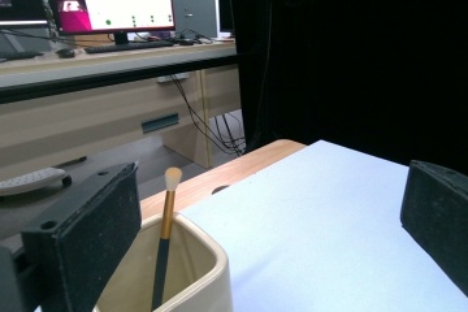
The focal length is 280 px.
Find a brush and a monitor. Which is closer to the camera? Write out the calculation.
Brush: pixel (174, 172), depth ≈ 20.6 cm
Monitor: pixel (120, 17), depth ≈ 148.2 cm
Comparison: 20.6 < 148.2
Closer to the camera: brush
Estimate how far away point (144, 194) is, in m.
1.570
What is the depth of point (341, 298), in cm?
26.4
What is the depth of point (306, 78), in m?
1.398
